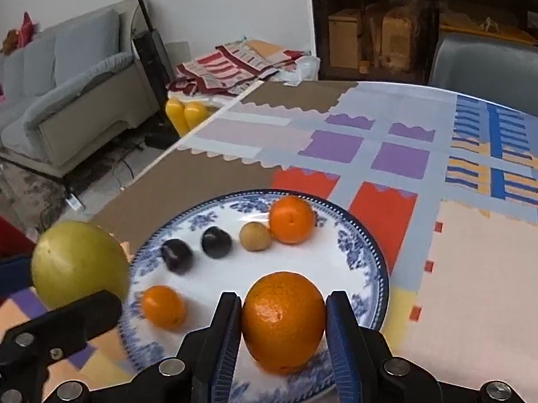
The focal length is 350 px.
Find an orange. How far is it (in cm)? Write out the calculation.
Pixel: (292, 218)
Edge pixels: (290, 243), (293, 195)
Apparent size = √((293 − 290)² + (243 − 195)²) = 48 px
Actual size ≈ 4.1 cm
Distance = focal length × actual size / apparent size = 350 × 4.1 / 48 = 29.9 cm
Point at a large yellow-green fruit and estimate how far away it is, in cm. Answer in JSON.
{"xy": [75, 262], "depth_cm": 12.5}
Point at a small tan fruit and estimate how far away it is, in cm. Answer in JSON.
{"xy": [254, 233], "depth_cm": 29.2}
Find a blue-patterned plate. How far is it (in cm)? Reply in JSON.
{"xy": [341, 259], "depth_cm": 28.0}
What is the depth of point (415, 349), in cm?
21.7
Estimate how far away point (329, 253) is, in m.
0.289
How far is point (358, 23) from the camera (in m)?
1.117
